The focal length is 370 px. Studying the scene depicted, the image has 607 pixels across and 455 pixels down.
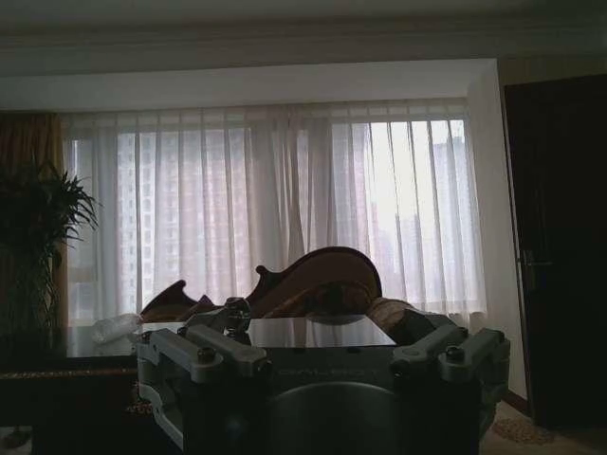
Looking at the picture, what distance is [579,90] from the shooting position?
82.65 inches

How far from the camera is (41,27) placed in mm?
2183

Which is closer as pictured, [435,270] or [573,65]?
[573,65]

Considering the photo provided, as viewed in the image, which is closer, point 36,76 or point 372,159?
point 36,76

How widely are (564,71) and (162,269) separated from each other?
317.3 cm

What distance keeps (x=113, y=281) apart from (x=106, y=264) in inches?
5.77

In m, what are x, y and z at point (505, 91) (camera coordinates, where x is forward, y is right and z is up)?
(2.156, 1.216, 0.817)

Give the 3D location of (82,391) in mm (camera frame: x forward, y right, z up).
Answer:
(836, -496, -372)

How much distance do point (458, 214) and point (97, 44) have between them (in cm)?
291.8

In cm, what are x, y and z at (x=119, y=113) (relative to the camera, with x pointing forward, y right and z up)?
(313.8, -154.6, 100.0)

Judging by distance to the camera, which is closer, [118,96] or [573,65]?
[573,65]

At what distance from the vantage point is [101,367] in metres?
0.846

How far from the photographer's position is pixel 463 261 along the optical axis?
121.50 inches

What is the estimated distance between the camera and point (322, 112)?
319.6cm

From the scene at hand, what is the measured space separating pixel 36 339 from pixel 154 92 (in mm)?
2076

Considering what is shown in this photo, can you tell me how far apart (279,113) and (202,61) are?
3.263 feet

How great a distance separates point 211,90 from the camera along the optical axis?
267.2 cm

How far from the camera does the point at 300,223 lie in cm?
308.4

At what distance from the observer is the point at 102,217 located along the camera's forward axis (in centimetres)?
308.6

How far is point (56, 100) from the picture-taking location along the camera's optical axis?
2.707m

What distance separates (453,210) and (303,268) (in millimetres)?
1495
